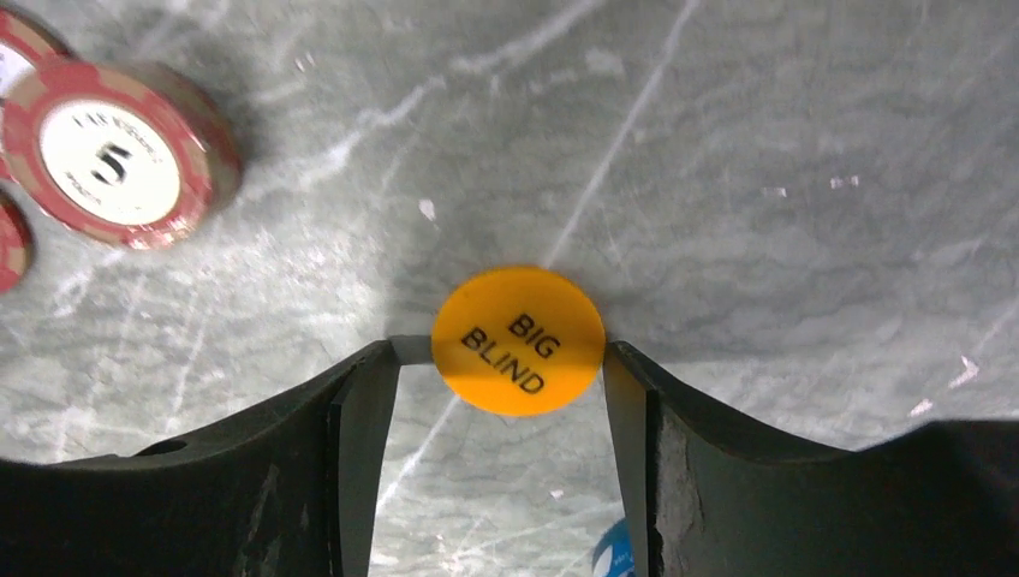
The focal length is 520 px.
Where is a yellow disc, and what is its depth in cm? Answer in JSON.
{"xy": [518, 333], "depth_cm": 14.4}
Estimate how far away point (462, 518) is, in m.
0.185
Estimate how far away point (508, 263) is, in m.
0.139
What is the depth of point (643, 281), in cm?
14.1
